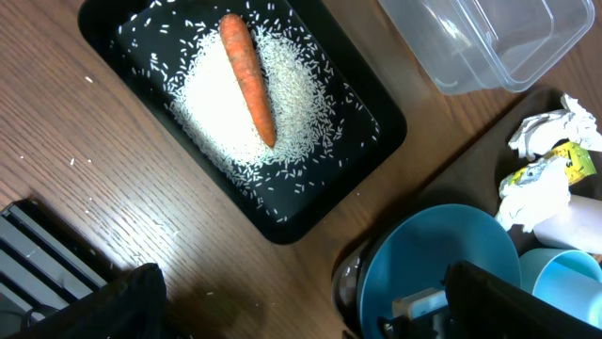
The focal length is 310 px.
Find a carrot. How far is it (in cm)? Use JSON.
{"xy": [235, 34], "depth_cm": 28.0}
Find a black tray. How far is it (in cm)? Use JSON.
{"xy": [379, 121], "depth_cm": 34.2}
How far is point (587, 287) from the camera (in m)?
0.336
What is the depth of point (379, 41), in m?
0.344
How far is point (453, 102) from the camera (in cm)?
37.3
